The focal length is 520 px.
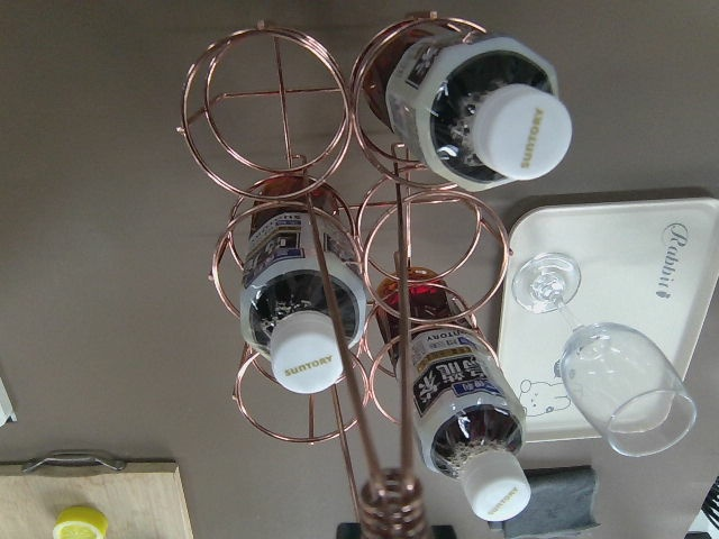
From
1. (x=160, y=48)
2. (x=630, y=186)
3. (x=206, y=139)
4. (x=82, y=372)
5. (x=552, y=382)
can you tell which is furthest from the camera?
(x=552, y=382)

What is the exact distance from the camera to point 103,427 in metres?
0.60

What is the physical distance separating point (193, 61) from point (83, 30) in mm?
83

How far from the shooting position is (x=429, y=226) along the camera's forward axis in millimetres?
497

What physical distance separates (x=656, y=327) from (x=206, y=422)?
0.52m

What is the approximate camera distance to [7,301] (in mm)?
509

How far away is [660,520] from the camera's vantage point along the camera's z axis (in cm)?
74.3

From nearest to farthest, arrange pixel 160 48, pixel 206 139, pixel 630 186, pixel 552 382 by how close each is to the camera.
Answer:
pixel 160 48 < pixel 206 139 < pixel 630 186 < pixel 552 382

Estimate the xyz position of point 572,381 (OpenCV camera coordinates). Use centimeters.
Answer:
(16.4, 8.4, 40.5)

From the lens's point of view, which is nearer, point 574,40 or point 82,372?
point 574,40

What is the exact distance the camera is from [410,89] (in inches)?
10.46

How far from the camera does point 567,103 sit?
1.466 feet

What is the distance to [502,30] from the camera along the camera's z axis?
0.42 m

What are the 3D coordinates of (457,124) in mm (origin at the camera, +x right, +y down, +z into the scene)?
(45, -69, 242)

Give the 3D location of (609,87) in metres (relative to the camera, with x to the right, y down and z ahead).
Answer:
(0.211, -0.157, 0.442)

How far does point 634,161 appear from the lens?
0.48m

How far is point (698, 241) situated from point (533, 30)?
0.28 metres

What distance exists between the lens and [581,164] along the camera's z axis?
474 millimetres

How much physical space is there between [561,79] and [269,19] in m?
0.24

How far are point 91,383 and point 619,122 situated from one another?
58.5cm

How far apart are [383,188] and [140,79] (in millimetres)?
219

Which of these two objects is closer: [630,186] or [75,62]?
[75,62]

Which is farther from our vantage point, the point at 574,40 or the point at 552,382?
the point at 552,382
